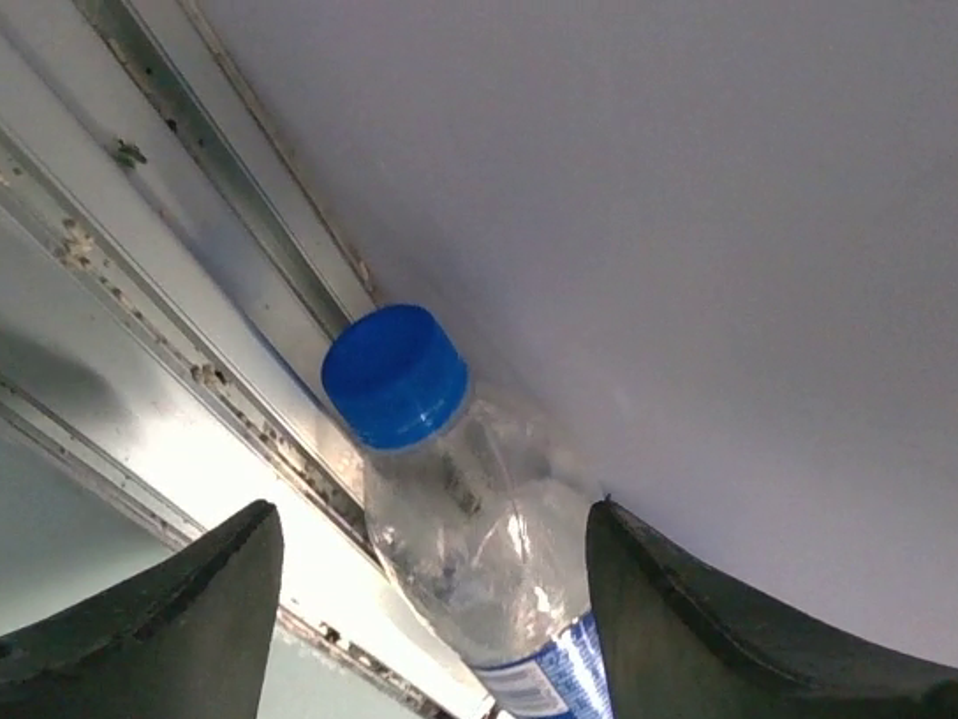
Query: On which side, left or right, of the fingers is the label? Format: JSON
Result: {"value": "right"}
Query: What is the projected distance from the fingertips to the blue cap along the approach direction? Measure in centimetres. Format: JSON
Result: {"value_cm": 2.8}
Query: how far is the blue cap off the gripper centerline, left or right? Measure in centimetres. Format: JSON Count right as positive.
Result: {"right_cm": -0.8}
